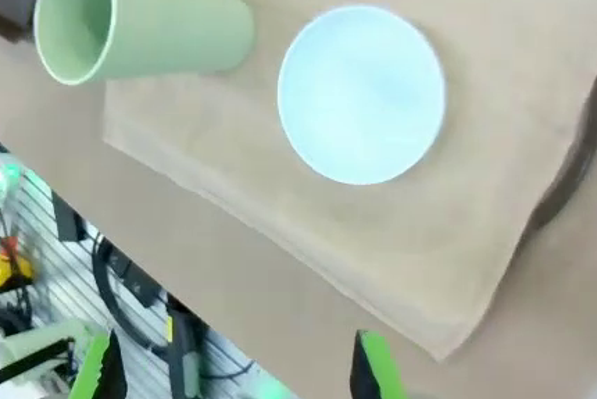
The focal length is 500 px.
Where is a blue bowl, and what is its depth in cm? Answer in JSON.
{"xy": [358, 95], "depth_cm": 31.5}
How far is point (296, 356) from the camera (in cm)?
44.5
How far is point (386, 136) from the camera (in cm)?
30.5
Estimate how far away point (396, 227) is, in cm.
34.9
